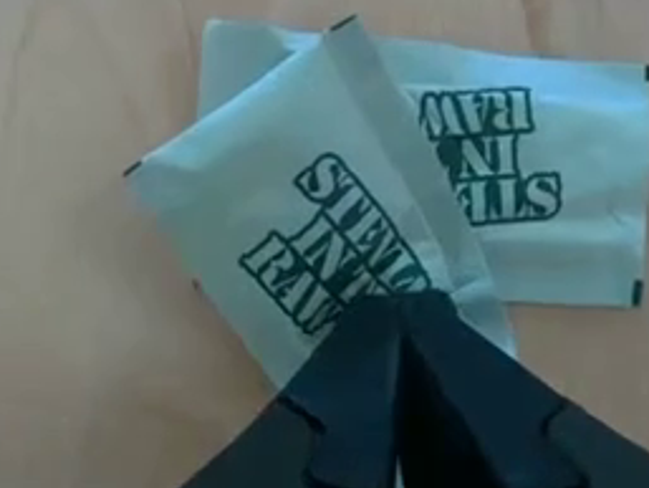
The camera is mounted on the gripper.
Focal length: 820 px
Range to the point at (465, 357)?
The point at (465, 357) has a depth from the camera of 8.6 centimeters.

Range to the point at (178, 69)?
The point at (178, 69) has a depth from the camera of 10.2 centimeters.

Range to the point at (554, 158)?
The point at (554, 158) has a depth from the camera of 10.3 centimeters.

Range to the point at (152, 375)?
The point at (152, 375) has a depth from the camera of 10.2 centimeters.

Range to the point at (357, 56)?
The point at (357, 56) has a depth from the camera of 9.8 centimeters.

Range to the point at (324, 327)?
The point at (324, 327) has a depth from the camera of 10.1 centimeters.

